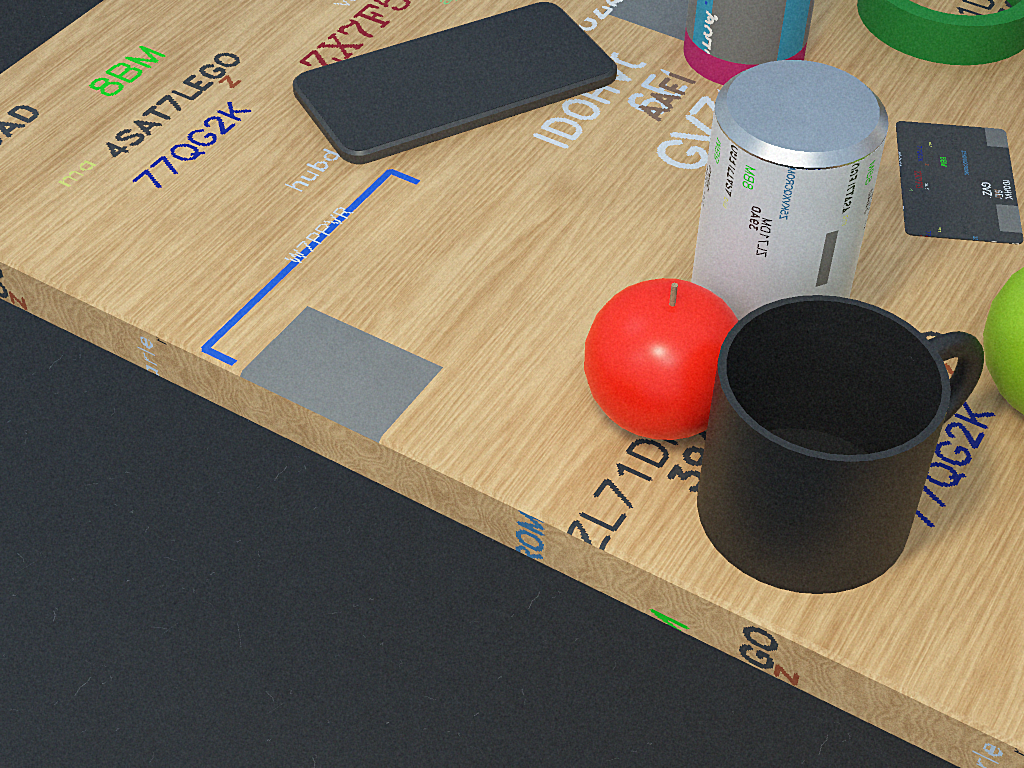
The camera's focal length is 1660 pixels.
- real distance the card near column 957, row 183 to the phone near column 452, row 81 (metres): 0.251
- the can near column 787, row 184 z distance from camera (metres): 0.616
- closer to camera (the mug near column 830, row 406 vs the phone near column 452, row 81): mug
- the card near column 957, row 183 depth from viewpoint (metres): 0.789
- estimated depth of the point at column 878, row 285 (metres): 0.740
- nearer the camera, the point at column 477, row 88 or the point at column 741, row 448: point at column 741, row 448
